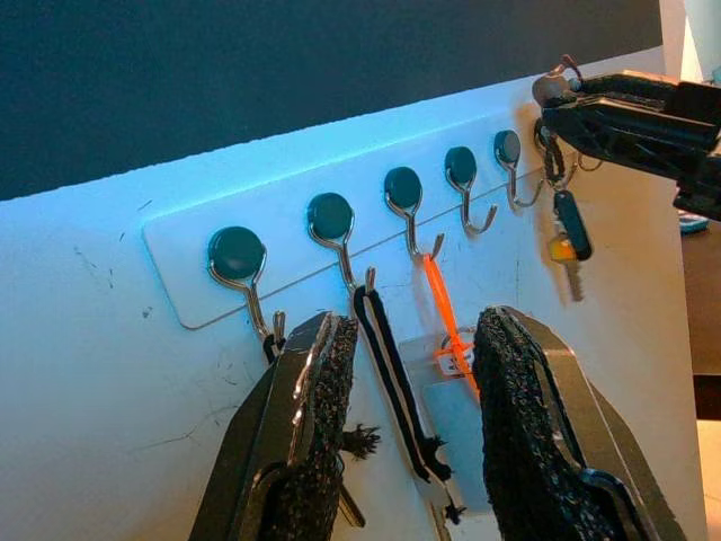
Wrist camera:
1. How far is it from the spot at pixel [338, 58] over to the spot at pixel [292, 255] (meters)? Number only.
0.078
2. Report the point-to-point distance between the hook rail at [281, 219] and the black strap at [394, 382]. Measure in meters. Number only.
0.077
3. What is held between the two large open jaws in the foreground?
Nothing, they look empty
4. What is the depth value of the black strap at [394, 382] (meters)? Number only.
0.179
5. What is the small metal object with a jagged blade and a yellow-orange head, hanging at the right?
A key
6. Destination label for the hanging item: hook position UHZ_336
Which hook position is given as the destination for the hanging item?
UHZ_336
7. how far away is the spot at pixel [292, 255] from the camera in this shot
Measure in meters. Number only.
0.157
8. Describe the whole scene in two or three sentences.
A white strip with a row of metal hooks, each topped by a dark green disc, is fixed to a scuffed white surface. Black and orange cords and a key hang from some of the hooks. Two dark, rough-padded gripper jaws are open in the foreground, and another black mechanical arm reaches in from the upper right.
